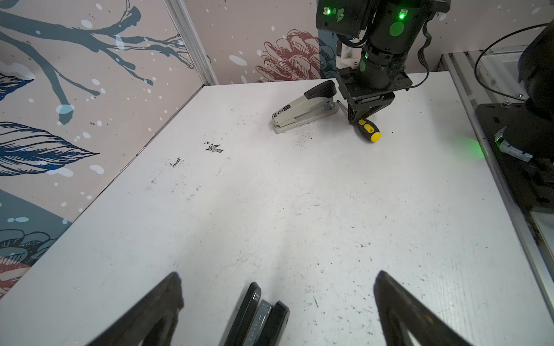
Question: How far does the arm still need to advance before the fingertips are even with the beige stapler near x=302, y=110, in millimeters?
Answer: 363 millimeters

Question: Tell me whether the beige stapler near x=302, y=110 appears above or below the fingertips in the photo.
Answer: above

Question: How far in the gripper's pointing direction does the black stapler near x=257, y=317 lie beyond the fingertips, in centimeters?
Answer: 5.9 centimeters

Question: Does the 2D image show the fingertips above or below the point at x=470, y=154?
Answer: below

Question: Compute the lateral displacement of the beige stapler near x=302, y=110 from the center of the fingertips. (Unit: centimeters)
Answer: 6.2 centimeters right

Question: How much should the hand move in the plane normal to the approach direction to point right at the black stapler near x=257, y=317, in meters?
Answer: 0.018 meters left / 0.142 meters down

